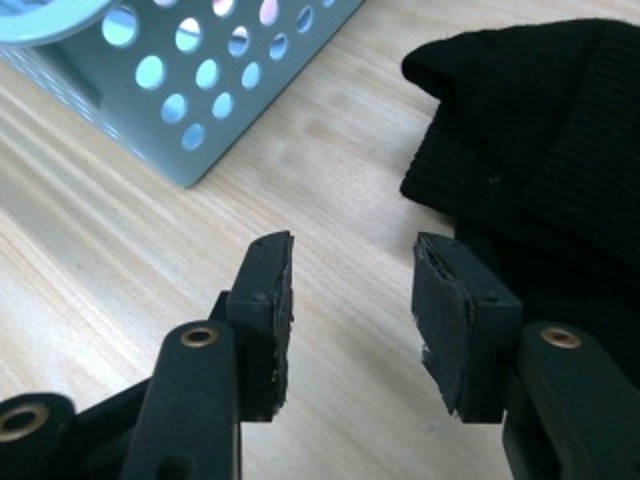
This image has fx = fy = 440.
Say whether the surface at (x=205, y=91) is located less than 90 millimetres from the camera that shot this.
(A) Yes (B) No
(B) No
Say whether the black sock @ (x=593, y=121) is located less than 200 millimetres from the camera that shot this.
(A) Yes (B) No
(A) Yes
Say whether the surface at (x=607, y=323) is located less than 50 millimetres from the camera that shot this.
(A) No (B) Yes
(A) No
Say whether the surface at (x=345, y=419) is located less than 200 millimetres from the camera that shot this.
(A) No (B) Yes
(B) Yes
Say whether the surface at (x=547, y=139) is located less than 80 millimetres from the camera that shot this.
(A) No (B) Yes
(A) No
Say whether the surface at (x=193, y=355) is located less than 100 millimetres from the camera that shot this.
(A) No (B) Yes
(B) Yes
